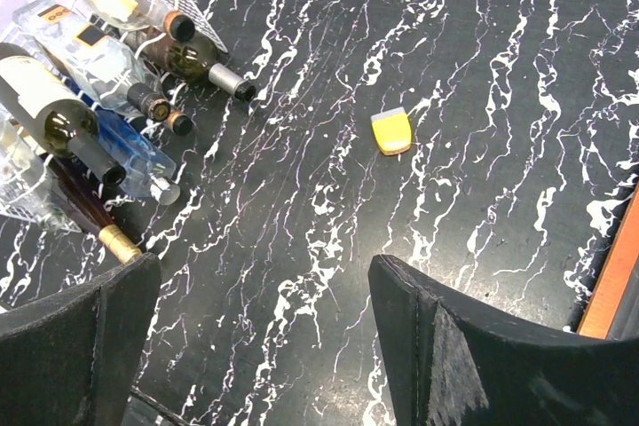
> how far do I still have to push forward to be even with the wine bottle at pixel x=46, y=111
301 mm
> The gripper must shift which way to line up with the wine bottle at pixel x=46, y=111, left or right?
left
